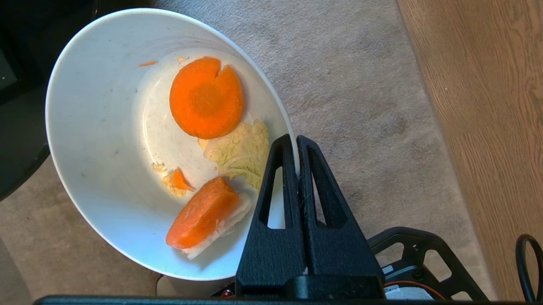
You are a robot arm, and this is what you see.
Query: Can you tell how far the spot at pixel (x=200, y=220) is from the camera?
Result: 5.3 in
Query: Can you tell how far the spot at pixel (x=141, y=56) is from the camera?
Result: 5.4 in
Query: Can you tell how far the spot at pixel (x=415, y=118) is from the camera?
Result: 28.7 in
Query: Can you tell how far the dish @ (x=106, y=140) is from the camera?
Result: 5.8 in
